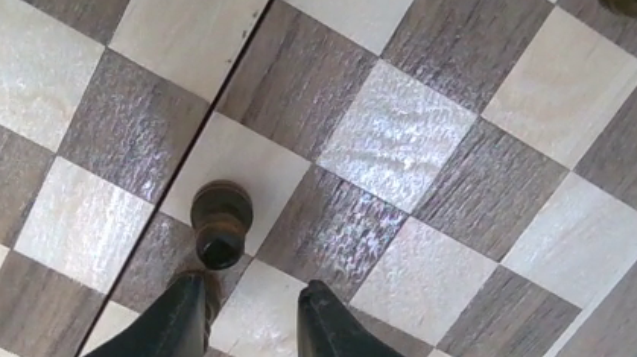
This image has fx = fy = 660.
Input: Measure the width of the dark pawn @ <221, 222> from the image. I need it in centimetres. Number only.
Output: 1.5
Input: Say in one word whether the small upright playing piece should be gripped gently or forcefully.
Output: Gently
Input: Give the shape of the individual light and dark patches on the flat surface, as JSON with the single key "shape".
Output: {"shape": "square"}
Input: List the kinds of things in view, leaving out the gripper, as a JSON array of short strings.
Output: ["chessboard", "dark chess pieces"]
